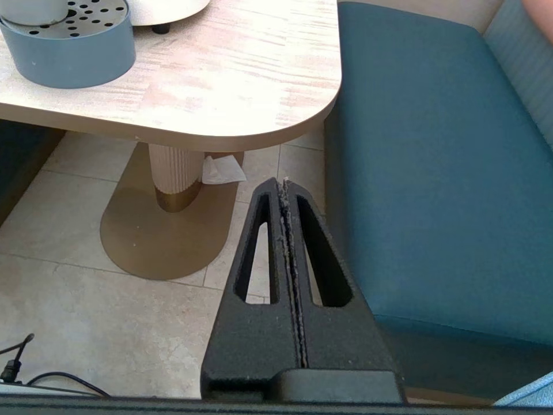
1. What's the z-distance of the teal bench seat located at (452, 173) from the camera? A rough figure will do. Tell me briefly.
77 cm.
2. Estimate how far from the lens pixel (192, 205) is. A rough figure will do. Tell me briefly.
Its depth is about 115 cm.
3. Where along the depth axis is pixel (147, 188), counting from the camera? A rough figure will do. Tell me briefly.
Somewhere near 117 cm.
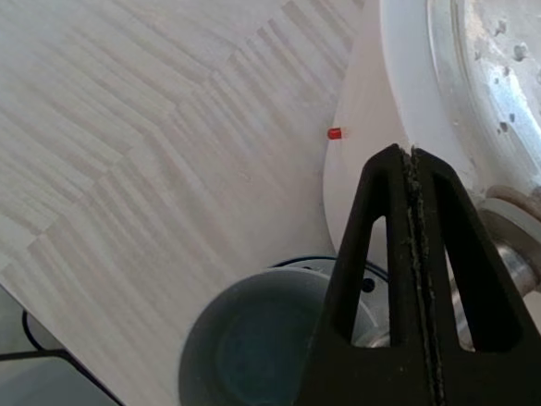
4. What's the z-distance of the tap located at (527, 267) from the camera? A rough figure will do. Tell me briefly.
14 cm.
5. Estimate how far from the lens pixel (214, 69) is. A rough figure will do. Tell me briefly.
Its depth is about 42 cm.
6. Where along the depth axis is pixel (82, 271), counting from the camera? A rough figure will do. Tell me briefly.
Somewhere near 40 cm.
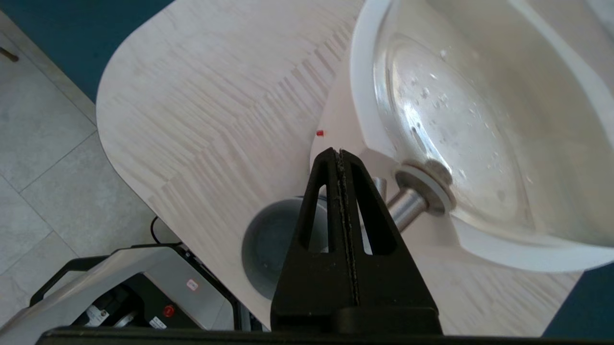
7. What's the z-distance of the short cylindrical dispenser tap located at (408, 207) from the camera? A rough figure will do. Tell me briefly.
16 cm.
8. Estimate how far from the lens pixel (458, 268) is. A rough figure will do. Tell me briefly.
Its depth is about 38 cm.
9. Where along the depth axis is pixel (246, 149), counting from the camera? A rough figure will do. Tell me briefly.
Somewhere near 41 cm.
